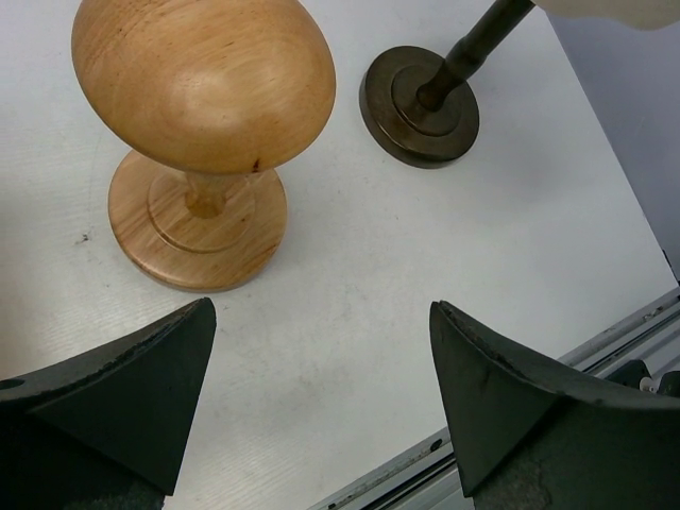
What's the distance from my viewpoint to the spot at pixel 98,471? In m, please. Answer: 0.078 meters
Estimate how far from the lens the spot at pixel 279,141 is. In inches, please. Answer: 7.7 inches
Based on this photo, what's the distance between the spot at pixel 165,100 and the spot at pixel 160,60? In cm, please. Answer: 1.7 centimeters
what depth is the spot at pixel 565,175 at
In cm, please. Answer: 57.6 centimeters
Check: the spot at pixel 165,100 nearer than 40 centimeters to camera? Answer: yes
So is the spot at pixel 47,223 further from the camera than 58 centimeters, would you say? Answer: no
